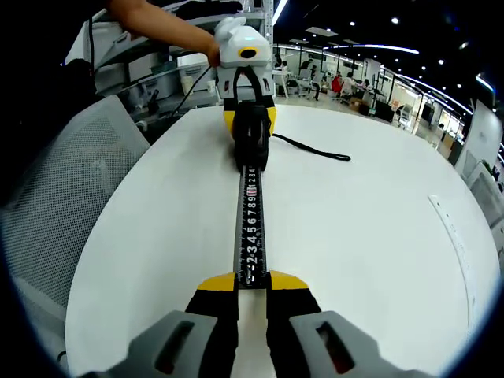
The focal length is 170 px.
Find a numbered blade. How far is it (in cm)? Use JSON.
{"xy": [250, 247], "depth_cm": 13.7}
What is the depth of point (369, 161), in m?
0.262
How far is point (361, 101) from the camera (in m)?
3.334
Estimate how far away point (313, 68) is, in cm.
397.8
